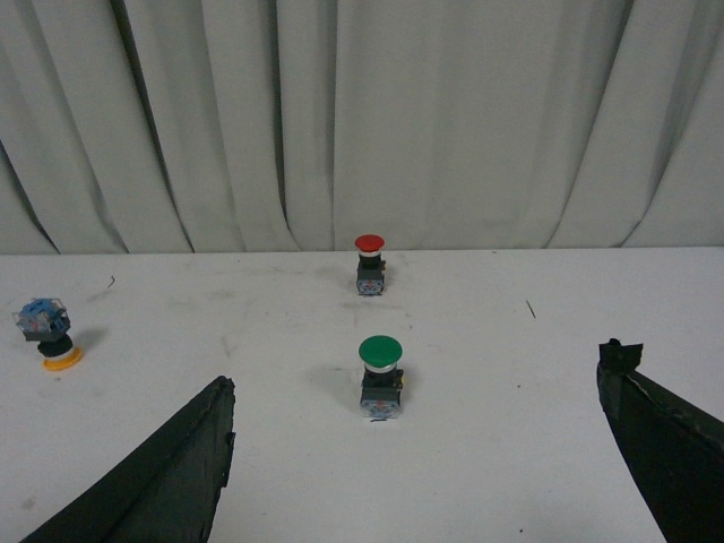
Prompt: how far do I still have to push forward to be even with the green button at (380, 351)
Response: About 23.4 cm

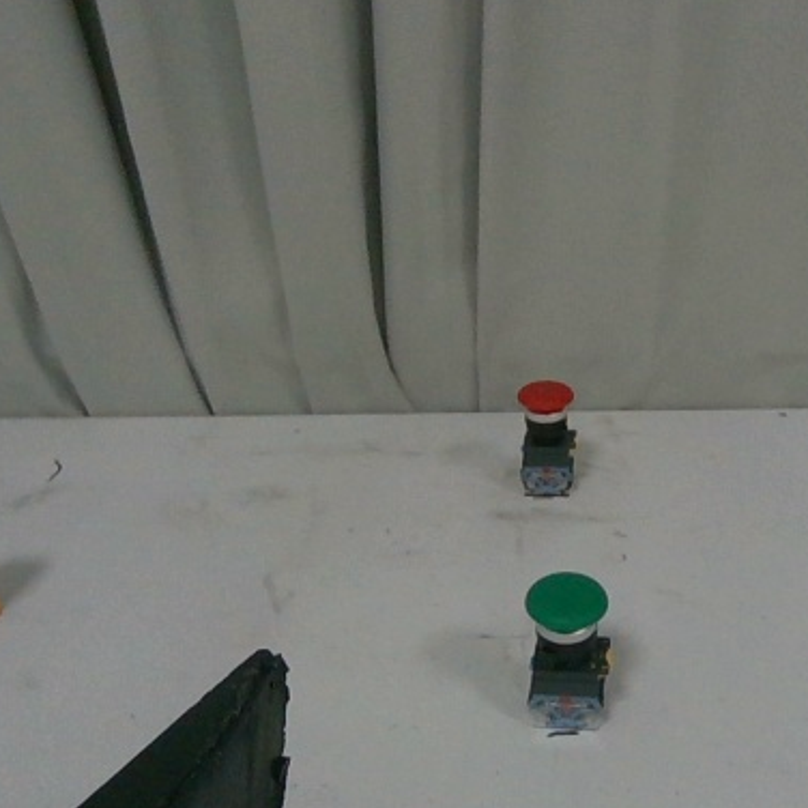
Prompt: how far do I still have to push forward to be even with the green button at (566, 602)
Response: About 23.4 cm

